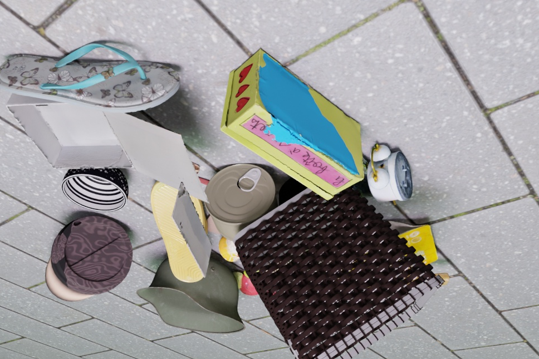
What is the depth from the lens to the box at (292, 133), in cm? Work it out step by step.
Edge pixels: (229, 76), (363, 178)
Actual size across the line of sight ≈ 24.8 cm
Size in pixels = √((363 − 229)² + (178 − 76)²) = 168 px
Focal length ≈ 510 px
Distance = focal length × actual size ÷ size in pixels = 510 × 24.8 ÷ 168 = 75.3 cm
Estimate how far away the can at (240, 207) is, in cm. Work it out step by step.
Edge pixels: (210, 218), (267, 171)
Actual size across the line of sight ≈ 13.4 cm
Size in pixels = √((267 − 210)² + (218 − 171)²) = 74 px
Distance = focal length × actual size ÷ size in pixels = 510 × 13.4 ÷ 74 = 92.4 cm
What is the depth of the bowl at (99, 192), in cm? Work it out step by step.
Edge pixels: (62, 190), (128, 190)
Actual size across the line of sight ≈ 12.6 cm
Size in pixels = 128 − 62 = 66 px
Distance = focal length × actual size ÷ size in pixels = 510 × 12.6 ÷ 66 = 97.4 cm
